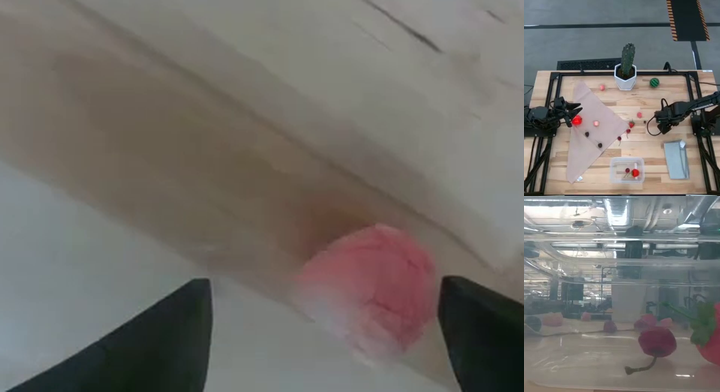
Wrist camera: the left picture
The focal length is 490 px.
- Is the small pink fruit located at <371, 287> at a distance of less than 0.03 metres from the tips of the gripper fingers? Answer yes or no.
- Yes.
